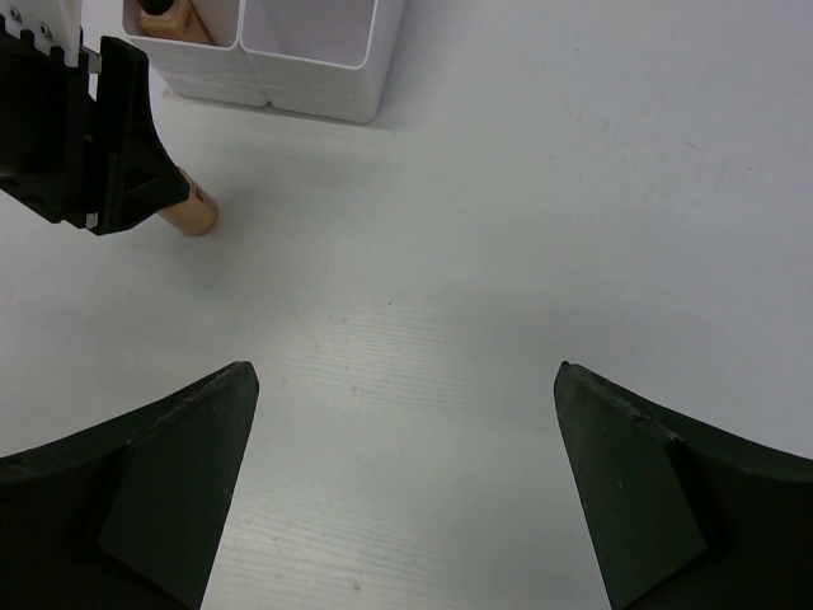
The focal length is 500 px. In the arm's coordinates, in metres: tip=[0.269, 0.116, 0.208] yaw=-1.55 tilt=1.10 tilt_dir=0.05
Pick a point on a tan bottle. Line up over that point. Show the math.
Tan bottle: at (193, 216)
Going straight down, the gripper lands at: (426, 405)
Gap right in the image ≈ -0.170 m
Gap up in the image ≈ 0.137 m
Image right, in the arm's axes = (cos(yaw), sin(yaw)) = (cos(-1.55), sin(-1.55)) = (0.021, -1.000)
Image up, in the arm's axes = (-sin(yaw), cos(yaw)) = (1.000, 0.021)
Move = gap right · image right + gap up · image up = -0.170 · (0.021, -1.000) + 0.137 · (1.000, 0.021) = (0.133, 0.173) m
Target = tip + move = (0.269, 0.116) + (0.133, 0.173) = (0.402, 0.289) m
Distance to move = √(0.133² + 0.173²) = 0.218 m
Already lined up (within 0.02 m)? 0.218 ≥ 0.02, so no
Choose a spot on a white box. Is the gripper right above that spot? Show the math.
White box: at (302, 41)
Going straight down, the gripper lands at: (426, 405)
Gap right in the image ≈ -0.093 m
Gap up in the image ≈ 0.283 m
Image right, in the arm's axes = (cos(yaw), sin(yaw)) = (cos(-1.55), sin(-1.55)) = (0.021, -1.000)
Image up, in the arm's axes = (-sin(yaw), cos(yaw)) = (1.000, 0.021)
Move = gap right · image right + gap up · image up = -0.093 · (0.021, -1.000) + 0.283 · (1.000, 0.021) = (0.281, 0.099) m
Target = tip + move = (0.269, 0.116) + (0.281, 0.099) = (0.550, 0.215) m
Distance to move = √(0.281² + 0.099²) = 0.298 m
Lined up (within 0.02 m)? 0.298 ≥ 0.02, so no
